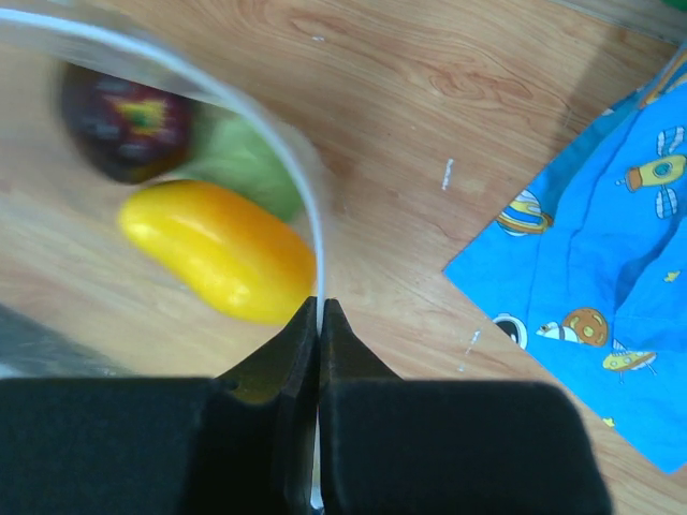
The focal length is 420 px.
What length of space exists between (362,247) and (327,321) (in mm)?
251

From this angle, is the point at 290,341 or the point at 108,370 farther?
the point at 108,370

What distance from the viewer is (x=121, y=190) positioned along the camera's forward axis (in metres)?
0.386

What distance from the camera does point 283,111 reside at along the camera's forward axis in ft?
1.174

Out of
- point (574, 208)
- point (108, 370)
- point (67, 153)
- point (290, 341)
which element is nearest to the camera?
point (290, 341)

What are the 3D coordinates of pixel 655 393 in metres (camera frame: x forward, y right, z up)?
(0.351, 0.268, -0.118)

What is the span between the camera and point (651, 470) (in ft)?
1.192

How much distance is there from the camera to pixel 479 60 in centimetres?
33.3

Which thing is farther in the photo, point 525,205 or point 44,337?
point 44,337

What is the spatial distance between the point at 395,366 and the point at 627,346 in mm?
187

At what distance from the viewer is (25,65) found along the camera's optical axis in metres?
0.380

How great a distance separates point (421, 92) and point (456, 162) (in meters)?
0.064

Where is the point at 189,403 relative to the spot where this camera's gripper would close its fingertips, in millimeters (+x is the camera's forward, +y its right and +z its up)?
(-117, -5, 8)

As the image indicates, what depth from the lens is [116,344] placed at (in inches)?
16.11

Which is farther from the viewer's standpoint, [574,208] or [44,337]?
[44,337]

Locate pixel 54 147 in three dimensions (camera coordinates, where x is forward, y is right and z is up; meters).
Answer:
(0.388, -0.269, 0.101)

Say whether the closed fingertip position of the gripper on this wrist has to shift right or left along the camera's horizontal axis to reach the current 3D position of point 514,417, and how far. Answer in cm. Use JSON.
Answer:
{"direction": "right", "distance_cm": 2.0}

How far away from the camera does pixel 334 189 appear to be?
362 mm

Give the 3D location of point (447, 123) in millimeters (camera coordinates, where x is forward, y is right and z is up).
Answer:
(343, 88, 108)

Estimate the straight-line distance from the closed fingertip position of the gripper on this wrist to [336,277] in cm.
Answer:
22.3

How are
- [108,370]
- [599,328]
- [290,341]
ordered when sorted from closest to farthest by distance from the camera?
[290,341], [599,328], [108,370]

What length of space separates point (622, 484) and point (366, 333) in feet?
0.867

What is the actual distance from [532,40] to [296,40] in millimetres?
190

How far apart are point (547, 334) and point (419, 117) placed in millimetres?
211

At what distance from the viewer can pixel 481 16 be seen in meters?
0.328

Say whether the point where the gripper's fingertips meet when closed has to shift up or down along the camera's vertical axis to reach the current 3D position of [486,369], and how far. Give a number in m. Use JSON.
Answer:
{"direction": "down", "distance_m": 0.082}

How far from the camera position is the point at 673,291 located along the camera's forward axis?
0.317 m
